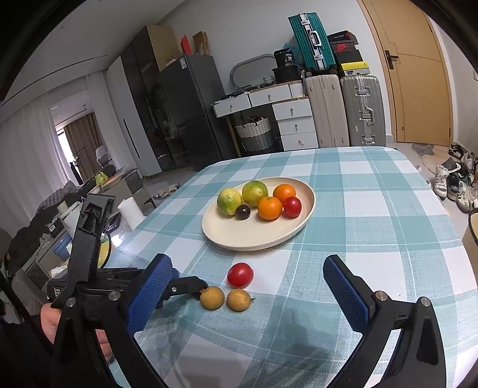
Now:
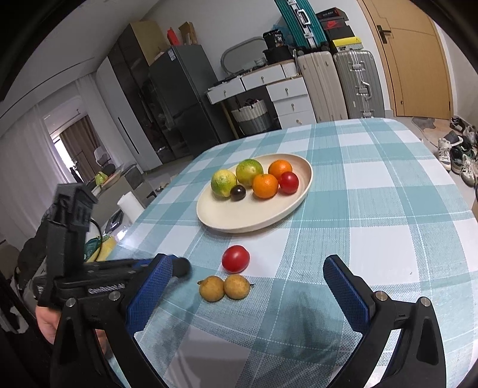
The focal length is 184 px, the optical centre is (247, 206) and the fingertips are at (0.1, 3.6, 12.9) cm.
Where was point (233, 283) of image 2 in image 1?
[235, 295]
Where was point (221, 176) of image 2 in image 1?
[228, 195]
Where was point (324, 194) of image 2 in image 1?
[324, 220]
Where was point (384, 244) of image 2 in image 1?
[376, 268]
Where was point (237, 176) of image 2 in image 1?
[243, 196]
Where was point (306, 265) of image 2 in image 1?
[305, 285]
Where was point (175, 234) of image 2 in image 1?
[178, 246]
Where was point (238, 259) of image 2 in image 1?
[243, 275]
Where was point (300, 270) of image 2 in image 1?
[300, 289]
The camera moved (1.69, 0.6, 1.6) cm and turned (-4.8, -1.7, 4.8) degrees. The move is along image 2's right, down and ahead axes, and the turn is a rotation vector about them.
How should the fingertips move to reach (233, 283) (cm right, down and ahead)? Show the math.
Match in image 1: (235, 295)
Lens distortion: too large to triangulate
Estimated depth ~ 16.6 cm
Right of the camera ~ -1.4 cm
Down from the camera ~ 7.4 cm
From the fingertips = (right, down, depth) - fingertips = (-1.4, 7.4, 16.6) - (0.1, 3.6, 12.9) = (-1.5, 3.8, 3.7) cm
Is that point where the fingertips would close? no
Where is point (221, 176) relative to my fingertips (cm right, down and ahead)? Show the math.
Match in image 1: (228, 195)
Lens distortion: small
Without the rotation = (228, 195) rotated by (4.8, 1.7, -4.8) degrees = (232, 181)
Shift in x = 232 - 221 = 11 px
Pixels from centre = 232 - 247 = -15 px
Depth = (focal length * move right - pixels from centre * move ahead) / shift = (184 * 1.69 - (-15) * 1.6) / 11 = (310.96 - (-24)) / 11 = 334.96 / 11 = 30.5 cm
Right of the camera = (x - centre x) * depth / focal length = (221 - 247) * 30.5 / 184 = -4.3 cm
Down from the camera = (y - centre y) * depth / focal length = (176 - 206) * 30.5 / 184 = -5.0 cm
From the fingertips = (right, down, depth) - fingertips = (-4.3, -5.0, 30.5) - (0.1, 3.6, 12.9) = (-4.4, -8.6, 17.6) cm
Is that point where the fingertips would close? no
